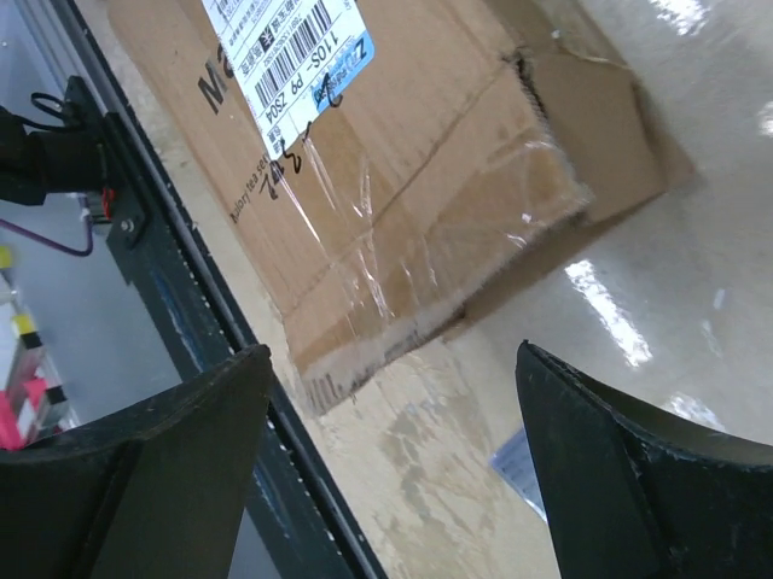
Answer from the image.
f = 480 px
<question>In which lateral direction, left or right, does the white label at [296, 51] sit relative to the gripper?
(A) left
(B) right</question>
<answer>A</answer>
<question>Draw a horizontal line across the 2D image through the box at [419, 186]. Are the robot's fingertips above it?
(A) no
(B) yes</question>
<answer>A</answer>
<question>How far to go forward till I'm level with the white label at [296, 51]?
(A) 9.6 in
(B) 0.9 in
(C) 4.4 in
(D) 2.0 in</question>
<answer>C</answer>
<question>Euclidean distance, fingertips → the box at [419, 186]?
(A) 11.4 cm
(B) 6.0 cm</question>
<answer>B</answer>
